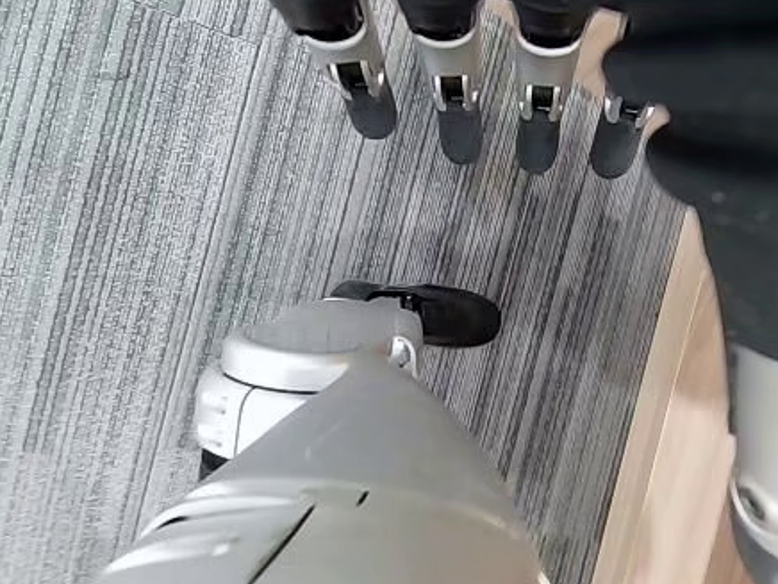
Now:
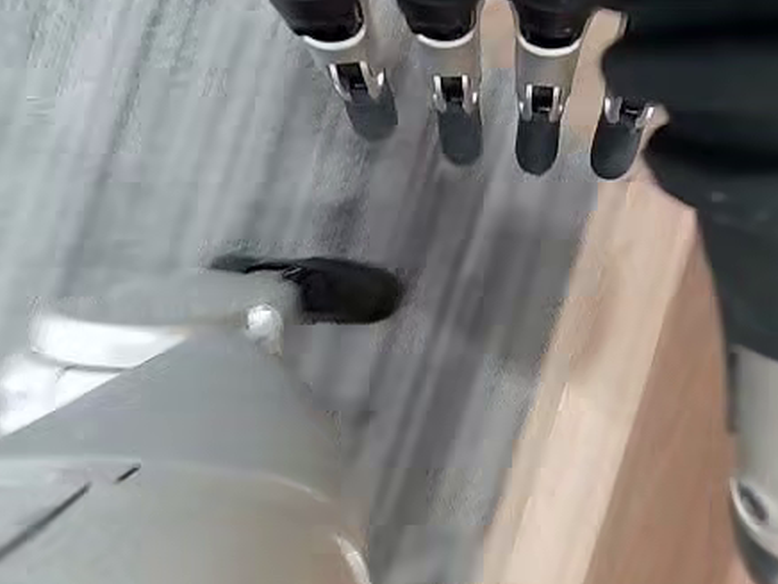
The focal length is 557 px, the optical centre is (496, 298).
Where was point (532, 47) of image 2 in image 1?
on the gripper
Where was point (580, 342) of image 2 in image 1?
[681, 348]
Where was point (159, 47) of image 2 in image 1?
[282, 98]
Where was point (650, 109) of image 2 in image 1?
on the gripper
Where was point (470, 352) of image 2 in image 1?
[571, 363]
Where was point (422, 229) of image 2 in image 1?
[520, 247]
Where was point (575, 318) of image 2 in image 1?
[673, 325]
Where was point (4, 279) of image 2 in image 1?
[160, 315]
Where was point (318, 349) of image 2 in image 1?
[433, 370]
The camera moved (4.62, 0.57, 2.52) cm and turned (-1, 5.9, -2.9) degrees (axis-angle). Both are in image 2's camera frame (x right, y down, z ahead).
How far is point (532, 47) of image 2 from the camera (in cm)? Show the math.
In image 1: it moves with the camera, so can't triangulate
Depth: about 15.5 cm
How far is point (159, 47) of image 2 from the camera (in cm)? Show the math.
In image 1: (282, 98)
Lens distortion: small
Corrected for the turn = (282, 98) rotated by (1, -5.9, 2.9) degrees = (223, 65)
Shift in x = 223 - 159 = 64 px
Pixels from centre = 223 - 496 = -273 px
Depth = (focal length * move right - pixels from centre * move ahead) / shift = (557 * 4.62 - (-273) * 2.52) / 64 = (2573.34 - (-687.96)) / 64 = 3261.3 / 64 = 51.0 cm
